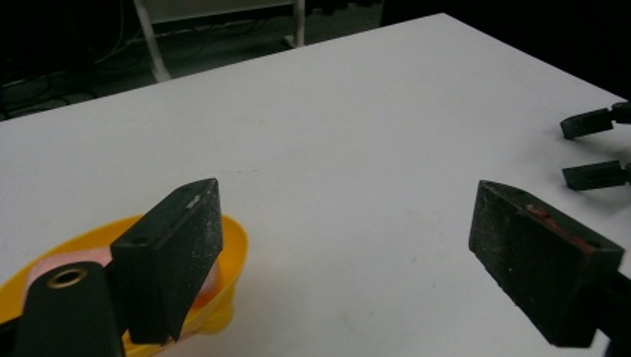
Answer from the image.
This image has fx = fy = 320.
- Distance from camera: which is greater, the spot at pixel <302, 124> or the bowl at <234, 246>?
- The spot at pixel <302, 124>
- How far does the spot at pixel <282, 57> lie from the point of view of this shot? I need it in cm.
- 42.8 centimetres
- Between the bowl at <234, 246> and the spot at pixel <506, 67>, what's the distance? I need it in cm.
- 45.0 centimetres
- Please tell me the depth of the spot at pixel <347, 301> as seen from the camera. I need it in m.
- 0.217 metres
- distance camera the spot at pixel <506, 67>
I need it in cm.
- 44.7 centimetres
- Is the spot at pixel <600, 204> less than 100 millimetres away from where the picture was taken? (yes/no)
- No
